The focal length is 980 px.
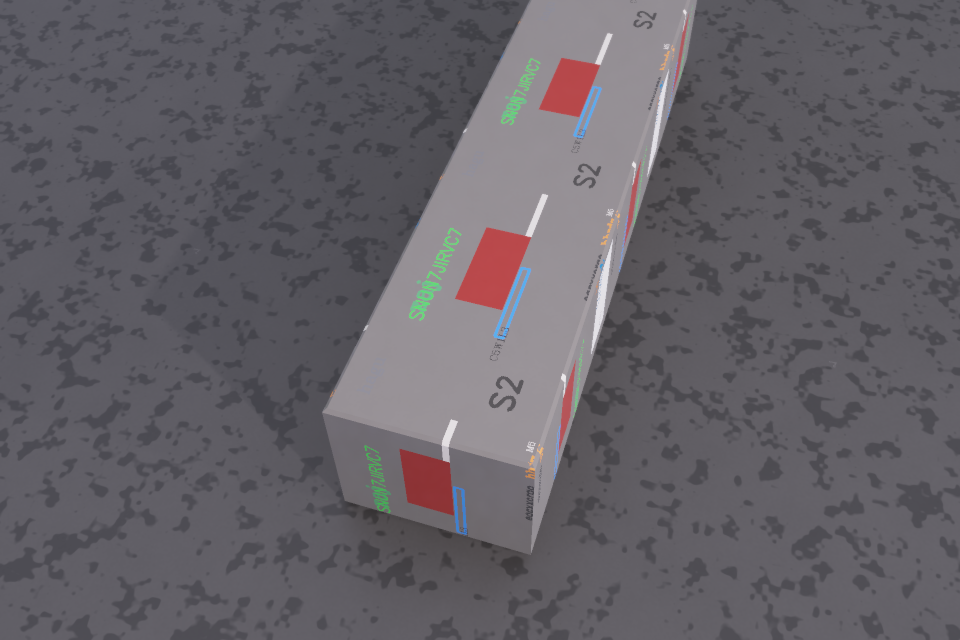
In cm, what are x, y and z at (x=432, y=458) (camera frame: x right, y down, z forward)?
(-0.9, 2.7, 19.5)

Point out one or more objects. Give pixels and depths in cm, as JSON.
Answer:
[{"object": "box", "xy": [510, 275], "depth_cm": 21.6}]

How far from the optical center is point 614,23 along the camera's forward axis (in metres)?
0.273

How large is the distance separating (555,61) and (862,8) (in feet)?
0.464

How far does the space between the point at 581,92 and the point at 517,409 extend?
0.100m

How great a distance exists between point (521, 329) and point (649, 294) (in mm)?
66

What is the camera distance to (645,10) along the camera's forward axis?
10.90 inches

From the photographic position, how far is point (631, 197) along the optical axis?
0.247m

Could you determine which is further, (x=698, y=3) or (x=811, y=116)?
(x=698, y=3)

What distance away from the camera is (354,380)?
0.652 feet

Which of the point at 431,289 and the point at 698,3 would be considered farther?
the point at 698,3

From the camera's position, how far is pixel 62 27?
0.341 metres

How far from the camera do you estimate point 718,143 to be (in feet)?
0.978

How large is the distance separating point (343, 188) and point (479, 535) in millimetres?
120

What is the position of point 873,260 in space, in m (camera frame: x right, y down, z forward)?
(0.107, -0.016, 0.267)

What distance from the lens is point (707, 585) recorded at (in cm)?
21.0

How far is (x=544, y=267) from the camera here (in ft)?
0.712

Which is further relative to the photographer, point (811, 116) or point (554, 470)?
point (811, 116)
